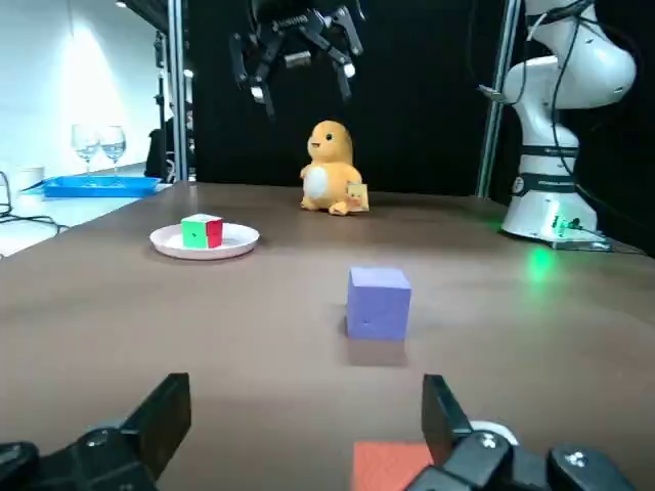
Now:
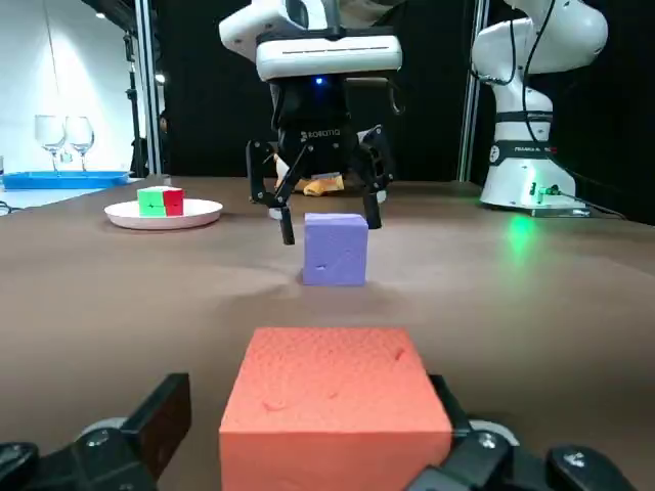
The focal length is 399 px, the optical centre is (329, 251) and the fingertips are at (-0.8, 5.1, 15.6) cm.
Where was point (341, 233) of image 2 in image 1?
[385, 294]
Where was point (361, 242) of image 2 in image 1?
[404, 304]
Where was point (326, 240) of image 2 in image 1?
[372, 300]
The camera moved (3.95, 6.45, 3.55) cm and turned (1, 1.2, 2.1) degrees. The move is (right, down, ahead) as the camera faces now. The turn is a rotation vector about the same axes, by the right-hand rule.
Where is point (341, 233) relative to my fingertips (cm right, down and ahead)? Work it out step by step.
Same point in image 1: (385, 294)
Lens distortion: small
Corrected for the turn = (385, 294) rotated by (-1, -1.2, -2.1) degrees = (378, 299)
Parallax in y = 299 - 233 = 66 px
Pixels from centre = 299 - 251 = 48 px
Depth = (focal length * move down - pixels from centre * move ahead) / parallax = (399 * 6.45 - 48 * 3.55) / 66 = (2573.55 - 170.4) / 66 = 2403.15 / 66 = 36.4 cm
Right of the camera = (x - centre x) * depth / focal length = (341 - 329) * 36.4 / 399 = 1.1 cm
Down from the camera = (y - centre y) * depth / focal length = (233 - 251) * 36.4 / 399 = -1.6 cm
From the fingertips = (right, down, depth) - fingertips = (1.1, -1.6, 36.4) - (-0.8, 5.1, 15.6) = (1.9, -6.7, 20.8) cm
If I closed now, would that point be between the fingertips? no
